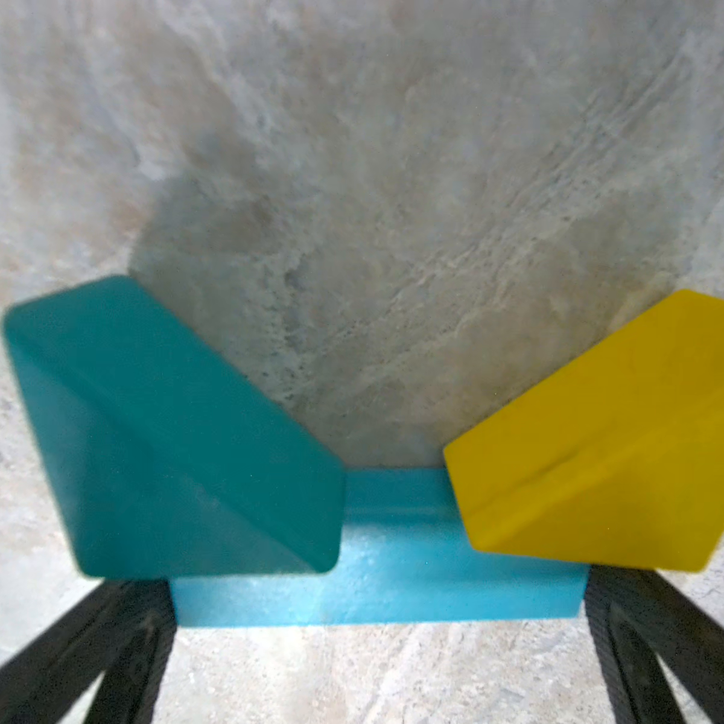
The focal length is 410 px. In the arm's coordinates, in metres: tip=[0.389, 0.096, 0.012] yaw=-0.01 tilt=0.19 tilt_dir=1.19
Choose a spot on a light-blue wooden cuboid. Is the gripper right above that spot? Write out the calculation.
Light-blue wooden cuboid: at (414, 533)
Going straight down, the gripper lands at: (378, 590)
Gap right in the picture: about 0.007 m
Gap up in the picture: about 0.021 m
Picture right, in the arm's axes = (cos(yaw), sin(yaw)) = (cos(-0.01), sin(-0.01)) = (1.000, -0.010)
Picture up, in the arm's axes = (-sin(yaw), cos(yaw)) = (0.010, 1.000)
Move = gap right * picture right + gap up * picture up = 0.007 * (1.000, -0.010) + 0.021 * (0.010, 1.000) = (0.007, 0.021) m
New position = tip + move = (0.389, 0.096) + (0.007, 0.021) = (0.396, 0.117) m
Length of the move = sqrt(0.007^2 + 0.021^2) = 0.022 m
Lined up (within 0.02 m)? 0.022 >= 0.02, so no
